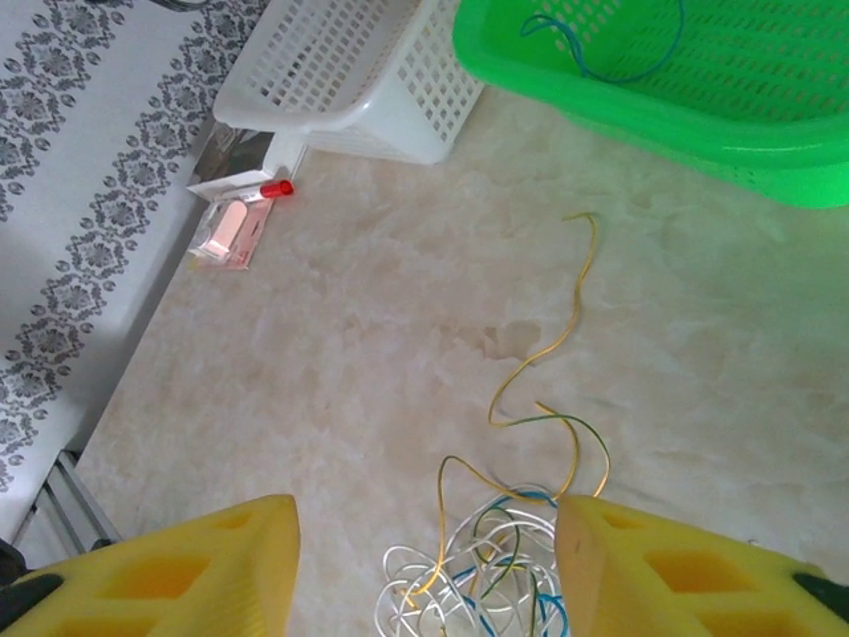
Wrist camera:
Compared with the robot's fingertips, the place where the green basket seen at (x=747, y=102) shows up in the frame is higher.
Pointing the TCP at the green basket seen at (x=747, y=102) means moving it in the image up.
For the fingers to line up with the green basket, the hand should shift 17.3 cm right.
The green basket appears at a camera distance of 27.7 cm.
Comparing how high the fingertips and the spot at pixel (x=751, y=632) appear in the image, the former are higher.
